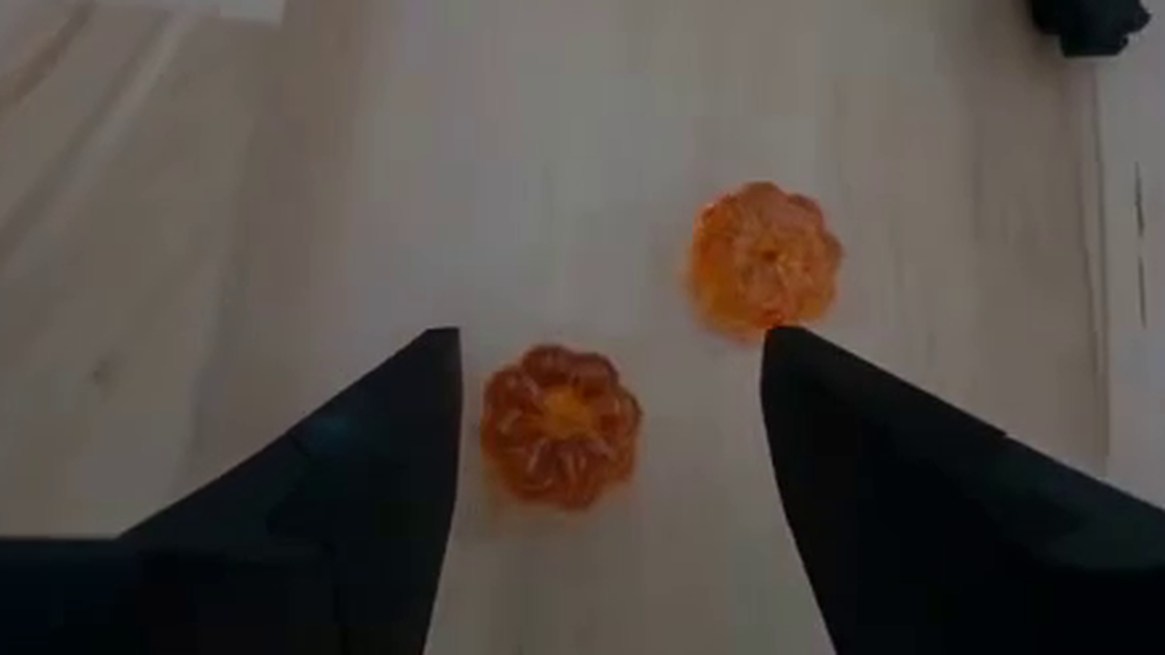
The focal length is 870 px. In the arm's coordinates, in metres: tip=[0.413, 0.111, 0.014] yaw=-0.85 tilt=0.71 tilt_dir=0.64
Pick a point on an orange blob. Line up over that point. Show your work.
Orange blob: at (561, 415)
Where the gripper would land: (585, 387)
Offset right in the image ≈ -0.004 m
Offset up in the image ≈ -0.003 m
Image right, in the arm's axes = (cos(yaw), sin(yaw)) = (cos(-0.85), sin(-0.85)) = (0.660, -0.751)
Image up, in the arm's axes = (-sin(yaw), cos(yaw)) = (0.751, 0.660)
Move = offset right * image right + offset up * image up = -0.004 * (0.660, -0.751) + (-0.003) * (0.751, 0.660) = (-0.005, 0.001) m
New position = tip + move = (0.413, 0.111) + (-0.005, 0.001) = (0.408, 0.112) m
Length of the move = sqrt((-0.005)^2 + 0.001^2) = 0.005 m
Lined up before the move (within 0.02 m)? 0.005 < 0.02, so yes
